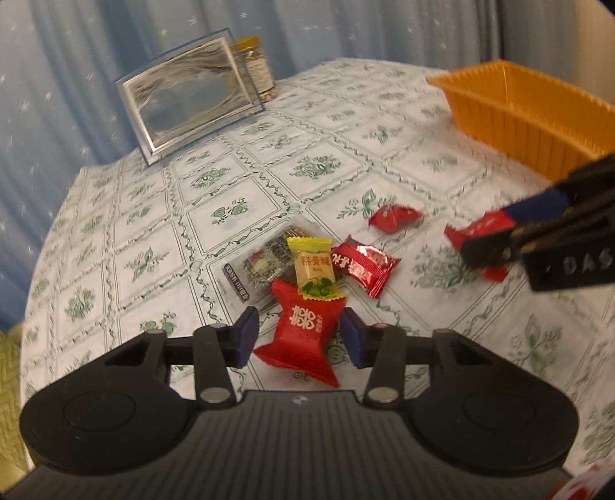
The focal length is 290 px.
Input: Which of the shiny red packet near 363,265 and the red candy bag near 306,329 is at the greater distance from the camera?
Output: I think the shiny red packet.
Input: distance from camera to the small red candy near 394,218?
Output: I'd say 7.9 inches.
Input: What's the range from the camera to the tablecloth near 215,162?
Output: It's 14.3 inches away.
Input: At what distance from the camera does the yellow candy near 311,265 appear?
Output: Roughly 6.9 inches.
